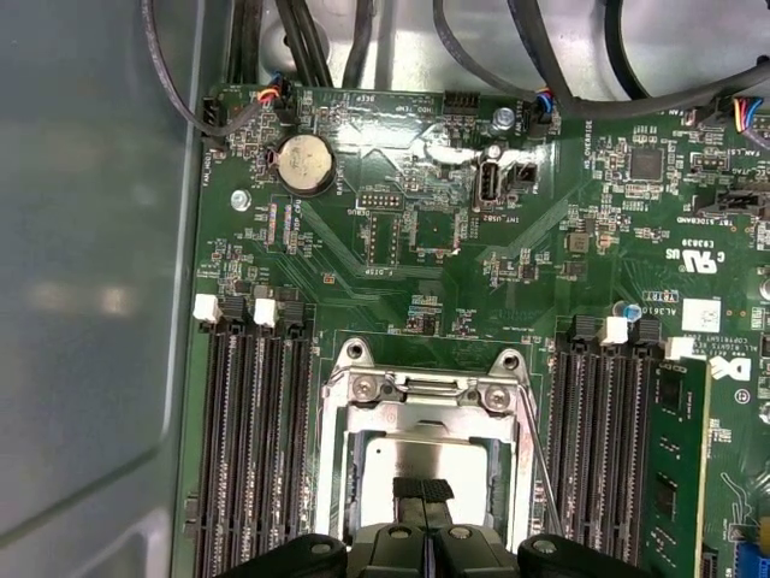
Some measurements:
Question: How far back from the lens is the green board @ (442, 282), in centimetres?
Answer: 17.3 cm.

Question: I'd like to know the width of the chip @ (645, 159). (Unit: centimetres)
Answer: 1.1 cm.

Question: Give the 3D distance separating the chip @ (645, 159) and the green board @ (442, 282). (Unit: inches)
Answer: 3.4 in.

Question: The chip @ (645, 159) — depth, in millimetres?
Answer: 170 mm.

